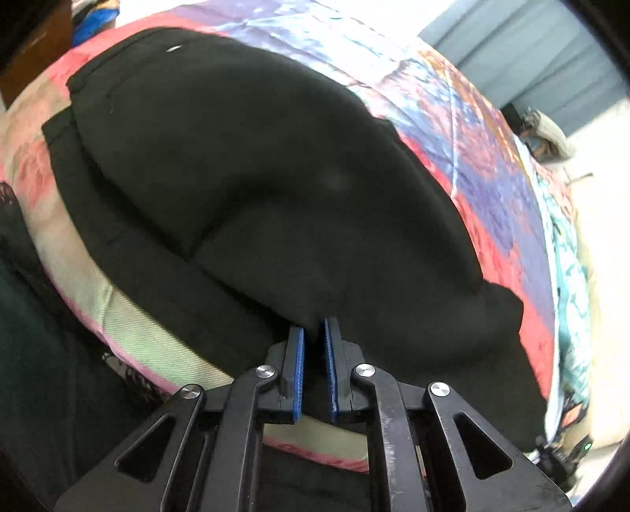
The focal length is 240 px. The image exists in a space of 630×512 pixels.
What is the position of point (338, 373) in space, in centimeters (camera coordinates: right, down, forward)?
(1.0, 4.2, 8.4)

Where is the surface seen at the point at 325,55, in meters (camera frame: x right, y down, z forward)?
(0.023, -0.358, 0.313)

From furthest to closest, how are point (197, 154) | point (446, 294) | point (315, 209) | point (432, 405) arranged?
point (446, 294) → point (315, 209) → point (197, 154) → point (432, 405)

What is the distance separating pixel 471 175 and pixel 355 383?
0.47 meters

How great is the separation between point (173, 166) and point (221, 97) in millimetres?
53

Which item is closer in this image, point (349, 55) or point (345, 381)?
point (345, 381)

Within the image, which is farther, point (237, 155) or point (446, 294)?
point (446, 294)

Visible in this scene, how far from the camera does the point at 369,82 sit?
0.33 meters

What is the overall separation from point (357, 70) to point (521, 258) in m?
0.53

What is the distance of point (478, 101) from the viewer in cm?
85.4

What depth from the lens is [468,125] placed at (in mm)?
521

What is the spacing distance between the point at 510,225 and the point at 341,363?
56.5 cm

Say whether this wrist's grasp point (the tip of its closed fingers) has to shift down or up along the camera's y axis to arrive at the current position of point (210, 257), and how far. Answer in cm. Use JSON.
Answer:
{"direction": "up", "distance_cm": 3.6}

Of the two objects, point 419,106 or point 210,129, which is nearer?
point 210,129

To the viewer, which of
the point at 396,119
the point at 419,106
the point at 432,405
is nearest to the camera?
the point at 432,405

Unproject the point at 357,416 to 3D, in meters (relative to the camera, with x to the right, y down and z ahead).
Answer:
(0.015, 0.052, 0.068)

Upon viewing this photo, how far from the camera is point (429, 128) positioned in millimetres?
358

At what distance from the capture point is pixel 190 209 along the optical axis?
12.3 centimetres

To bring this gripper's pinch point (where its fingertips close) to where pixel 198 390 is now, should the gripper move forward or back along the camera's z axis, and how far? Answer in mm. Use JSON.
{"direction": "back", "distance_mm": 63}

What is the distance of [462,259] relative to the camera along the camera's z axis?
0.601 ft

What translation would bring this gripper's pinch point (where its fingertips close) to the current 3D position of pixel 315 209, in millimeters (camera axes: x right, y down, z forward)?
(2, -66, 17)

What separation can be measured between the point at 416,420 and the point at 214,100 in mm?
192

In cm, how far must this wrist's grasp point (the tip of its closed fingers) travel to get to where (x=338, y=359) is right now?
4.1

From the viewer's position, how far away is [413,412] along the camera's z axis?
0.07 m

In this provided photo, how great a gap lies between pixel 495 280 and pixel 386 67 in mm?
491

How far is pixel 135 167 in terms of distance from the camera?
0.11 metres

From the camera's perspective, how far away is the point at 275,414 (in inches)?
2.63
